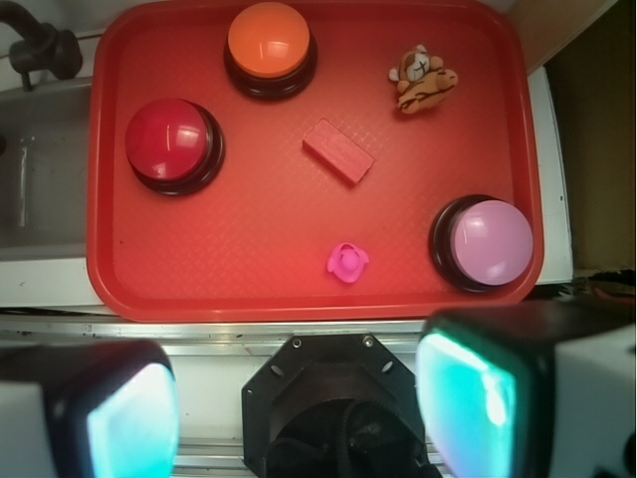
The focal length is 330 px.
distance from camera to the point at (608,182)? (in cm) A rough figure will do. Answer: About 27cm.
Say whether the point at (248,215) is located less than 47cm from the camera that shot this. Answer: yes
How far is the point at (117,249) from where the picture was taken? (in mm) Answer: The depth is 291mm.
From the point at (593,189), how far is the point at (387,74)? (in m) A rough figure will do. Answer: Straight line: 0.22m.
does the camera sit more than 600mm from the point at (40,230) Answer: no
